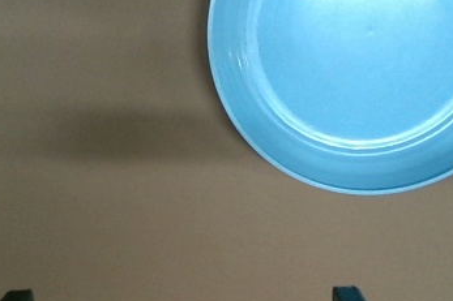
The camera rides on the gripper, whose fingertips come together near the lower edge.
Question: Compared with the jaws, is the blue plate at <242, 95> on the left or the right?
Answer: right

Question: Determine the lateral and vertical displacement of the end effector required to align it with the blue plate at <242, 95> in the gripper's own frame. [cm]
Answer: right by 2.6 centimetres; up by 5.3 centimetres

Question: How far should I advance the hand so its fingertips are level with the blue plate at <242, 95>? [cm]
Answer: around 14.7 centimetres

